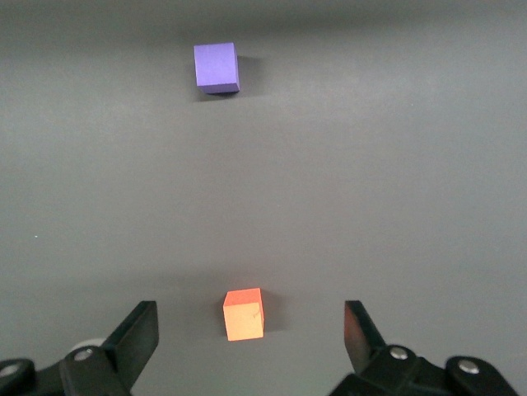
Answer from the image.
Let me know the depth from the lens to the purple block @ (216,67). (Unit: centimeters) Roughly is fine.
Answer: The purple block @ (216,67) sits about 48 centimeters away.
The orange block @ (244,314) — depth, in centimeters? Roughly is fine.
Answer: About 52 centimeters from the camera.
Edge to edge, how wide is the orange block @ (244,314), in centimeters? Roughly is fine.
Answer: That'd be about 7 centimeters.
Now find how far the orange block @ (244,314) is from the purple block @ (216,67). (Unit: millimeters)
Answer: roughly 394 millimeters
